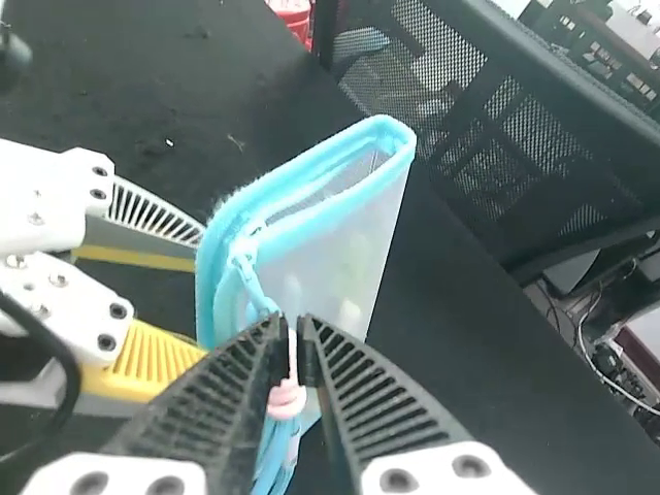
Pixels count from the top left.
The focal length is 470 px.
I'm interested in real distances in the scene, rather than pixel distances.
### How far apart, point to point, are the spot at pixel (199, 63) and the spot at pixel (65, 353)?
About 43.2 centimetres

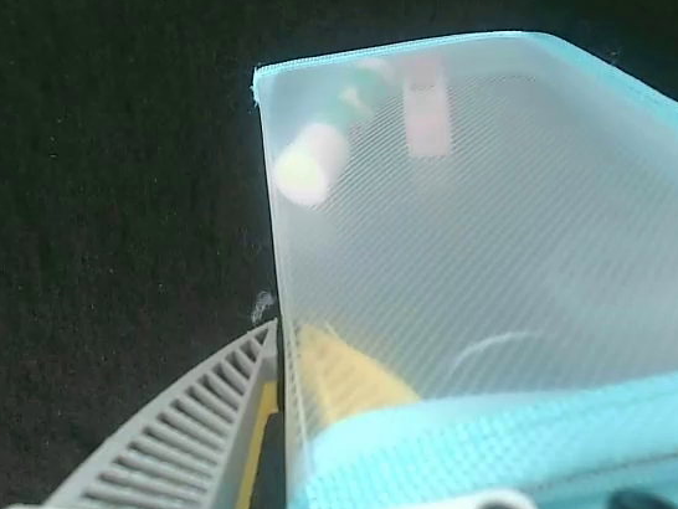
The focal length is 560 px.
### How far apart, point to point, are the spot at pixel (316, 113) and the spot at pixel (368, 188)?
About 4.7 centimetres

